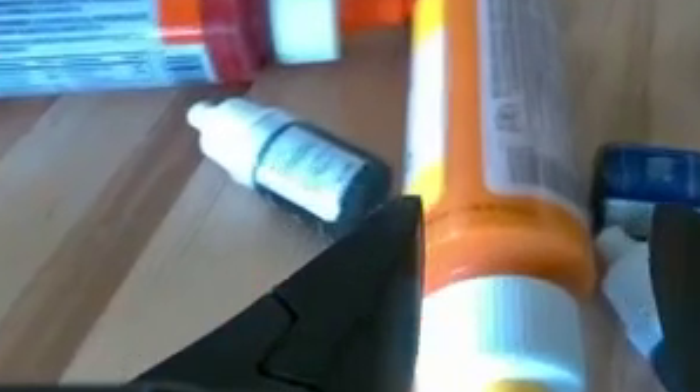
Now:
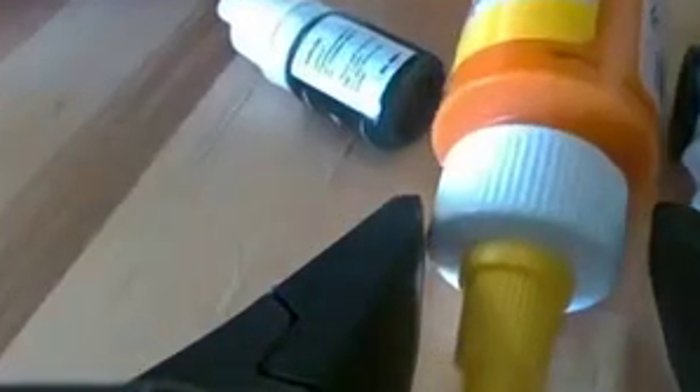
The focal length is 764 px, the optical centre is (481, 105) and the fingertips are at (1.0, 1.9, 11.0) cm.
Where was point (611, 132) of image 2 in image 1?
[556, 265]
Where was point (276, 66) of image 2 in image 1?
[242, 171]
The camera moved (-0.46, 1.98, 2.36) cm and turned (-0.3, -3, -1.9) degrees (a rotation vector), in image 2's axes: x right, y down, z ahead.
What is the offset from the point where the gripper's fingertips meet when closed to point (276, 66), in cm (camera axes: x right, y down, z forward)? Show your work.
Same point in image 1: (242, 171)
Lens distortion: small
With the camera's turn undone = (242, 171) rotated by (0.3, 3, 1.9) degrees = (283, 159)
Shift in y = 159 - 66 = 93 px
Pixels from centre = 159 - 105 = 54 px
Depth = (focal length × move down - pixels from centre × move ahead) / shift = (764 × 1.98 - 54 × 2.36) / 93 = (1512.72 - 127.44) / 93 = 1385.28 / 93 = 14.9 cm
Right of the camera = (x - centre x) × depth / focal length = (276 - 481) × 14.9 / 764 = -4.0 cm
Down from the camera = (y - centre y) × depth / focal length = (66 - 105) × 14.9 / 764 = -0.8 cm
From the fingertips = (right, down, depth) - fingertips = (-4.0, -0.8, 14.9) - (1.0, 1.9, 11.0) = (-5.0, -2.7, 3.9) cm
Between the fingers? no
